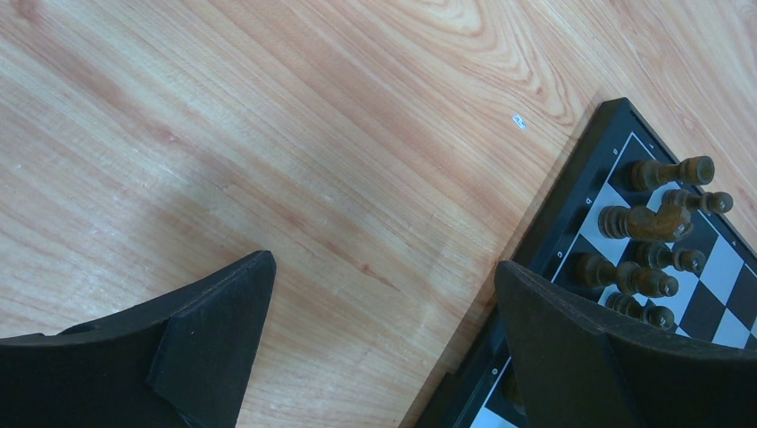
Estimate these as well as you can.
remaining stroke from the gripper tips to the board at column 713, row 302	30 millimeters.
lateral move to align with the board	199 millimeters right.
